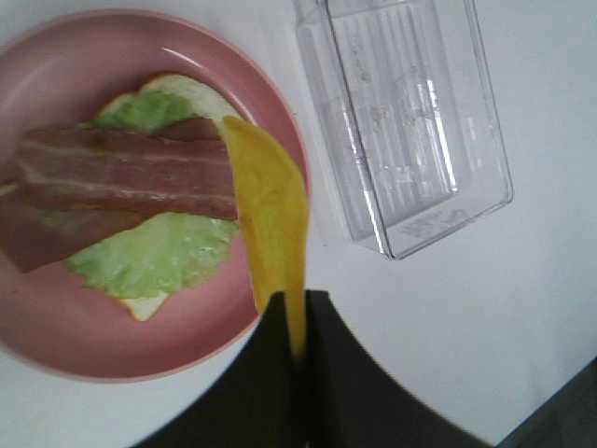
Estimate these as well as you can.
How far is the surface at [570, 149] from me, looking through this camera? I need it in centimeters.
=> 48.9
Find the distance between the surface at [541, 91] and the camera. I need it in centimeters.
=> 46.4
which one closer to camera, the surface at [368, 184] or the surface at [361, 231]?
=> surface at [368, 184]
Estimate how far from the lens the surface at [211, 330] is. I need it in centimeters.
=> 29.2
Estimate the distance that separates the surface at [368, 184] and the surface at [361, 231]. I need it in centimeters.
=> 6.3
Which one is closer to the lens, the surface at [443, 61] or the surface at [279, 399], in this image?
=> surface at [279, 399]
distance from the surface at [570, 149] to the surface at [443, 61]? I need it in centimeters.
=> 19.6
